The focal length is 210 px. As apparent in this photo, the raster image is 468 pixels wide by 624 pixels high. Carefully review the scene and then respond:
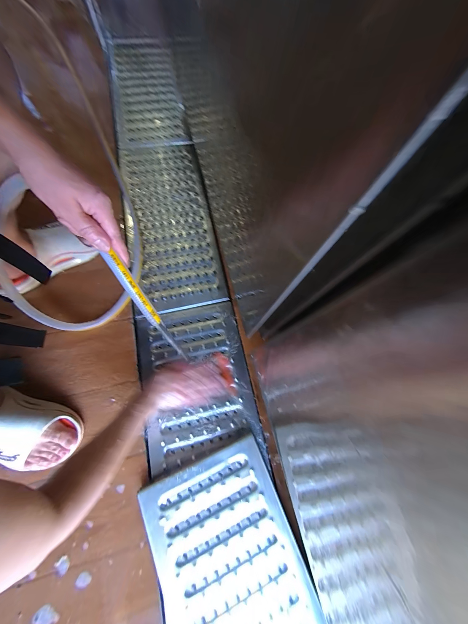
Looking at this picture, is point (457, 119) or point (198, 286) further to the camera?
point (198, 286)

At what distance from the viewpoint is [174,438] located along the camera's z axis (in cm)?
45.2

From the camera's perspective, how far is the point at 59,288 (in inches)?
20.53

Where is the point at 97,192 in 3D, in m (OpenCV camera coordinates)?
(-0.156, -0.136, 0.235)

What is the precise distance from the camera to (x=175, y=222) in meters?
0.606

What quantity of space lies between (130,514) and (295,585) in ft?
1.087

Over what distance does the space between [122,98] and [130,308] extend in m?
0.788

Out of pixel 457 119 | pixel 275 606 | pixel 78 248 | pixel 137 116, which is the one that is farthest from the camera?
pixel 137 116

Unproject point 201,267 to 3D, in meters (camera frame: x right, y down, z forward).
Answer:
(-0.091, -0.125, 0.572)

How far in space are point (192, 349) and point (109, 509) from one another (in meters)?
0.344

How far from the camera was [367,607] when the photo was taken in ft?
1.292

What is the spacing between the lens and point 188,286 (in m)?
0.552

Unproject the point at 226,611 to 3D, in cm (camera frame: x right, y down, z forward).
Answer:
(-1.4, 52.1, 35.7)

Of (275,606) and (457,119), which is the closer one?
(457,119)

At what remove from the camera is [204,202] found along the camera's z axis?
63.5cm

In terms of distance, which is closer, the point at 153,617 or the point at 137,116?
the point at 153,617

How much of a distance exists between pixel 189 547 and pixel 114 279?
588 millimetres

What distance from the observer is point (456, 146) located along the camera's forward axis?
9.9cm

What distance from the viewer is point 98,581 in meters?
0.374

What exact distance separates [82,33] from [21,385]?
1901mm

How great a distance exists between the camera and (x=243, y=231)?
59.9 cm

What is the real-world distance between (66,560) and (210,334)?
19.36 inches

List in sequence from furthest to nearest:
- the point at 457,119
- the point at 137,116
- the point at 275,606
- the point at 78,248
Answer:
the point at 137,116, the point at 78,248, the point at 275,606, the point at 457,119
